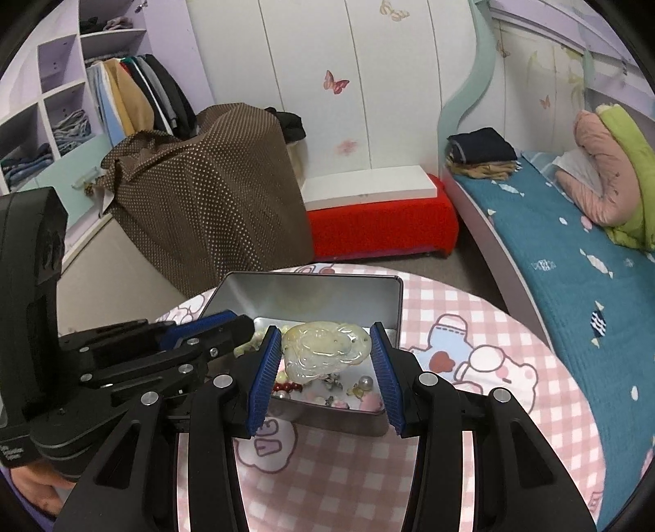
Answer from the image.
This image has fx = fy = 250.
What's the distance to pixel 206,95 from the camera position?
About 0.958 m.
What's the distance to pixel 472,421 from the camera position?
About 0.060 m.
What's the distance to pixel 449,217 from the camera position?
About 1.038 m.
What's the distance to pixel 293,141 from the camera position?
About 1.041 m.
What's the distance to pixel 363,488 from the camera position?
About 0.122 m.
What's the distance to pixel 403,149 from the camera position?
About 1.172 m.
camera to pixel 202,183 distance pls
About 0.560 m.
